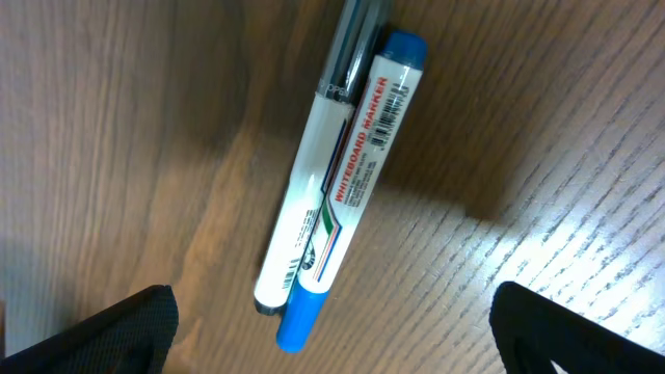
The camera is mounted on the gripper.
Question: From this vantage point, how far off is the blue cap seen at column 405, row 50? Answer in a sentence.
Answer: Along the camera's viewing axis, the blue cap seen at column 405, row 50 is 10.3 cm out.

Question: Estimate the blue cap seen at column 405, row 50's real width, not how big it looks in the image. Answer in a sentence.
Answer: To fit around the blue cap seen at column 405, row 50, the fingers should spread 1.2 cm.

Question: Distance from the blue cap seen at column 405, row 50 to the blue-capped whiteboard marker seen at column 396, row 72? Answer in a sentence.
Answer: The estimated distance from the blue cap seen at column 405, row 50 to the blue-capped whiteboard marker seen at column 396, row 72 is 0.7 cm.

